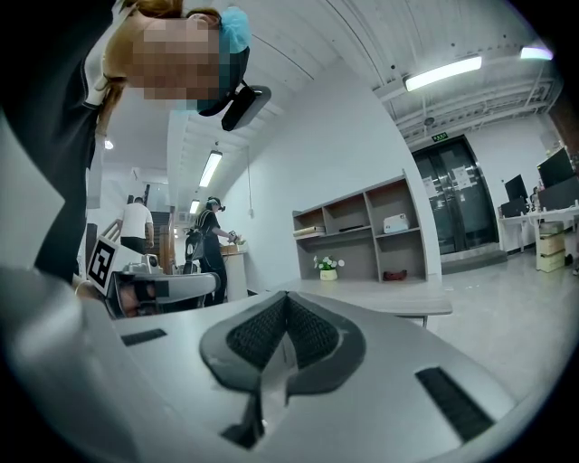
Prompt: Less than 2 m from the camera: is that where pixel (x=302, y=258) is?
Response: yes

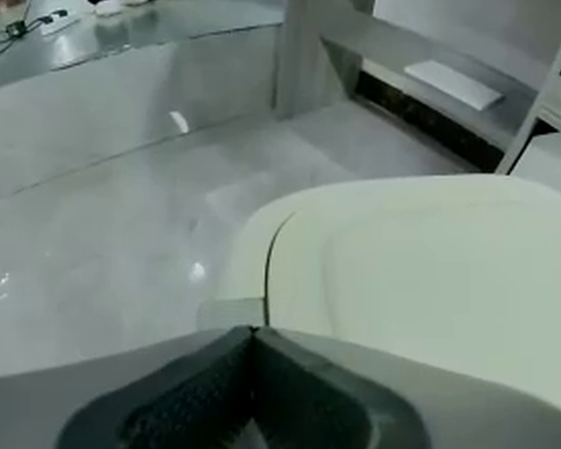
Prompt: Less than 0.3 m from the camera: is that where pixel (x=141, y=317) is?
Response: no

